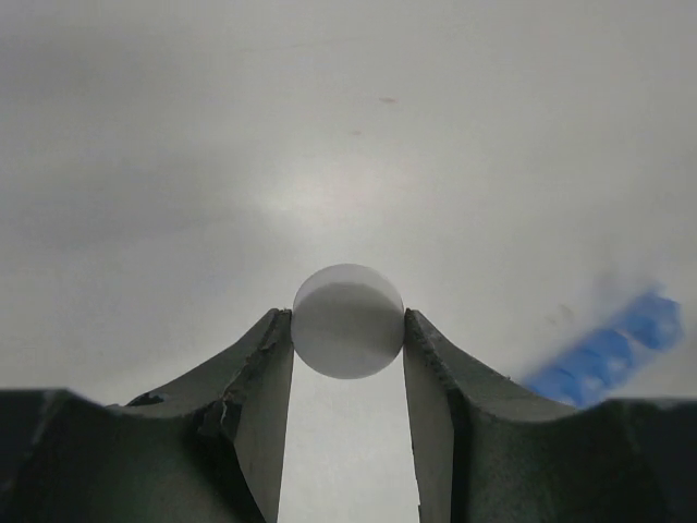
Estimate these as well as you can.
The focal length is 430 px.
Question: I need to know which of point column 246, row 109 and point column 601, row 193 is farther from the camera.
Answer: point column 601, row 193

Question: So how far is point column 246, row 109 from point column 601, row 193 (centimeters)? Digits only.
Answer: 27.0

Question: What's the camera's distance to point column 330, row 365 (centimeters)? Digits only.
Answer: 14.3

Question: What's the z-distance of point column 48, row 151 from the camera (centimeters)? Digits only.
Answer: 19.7

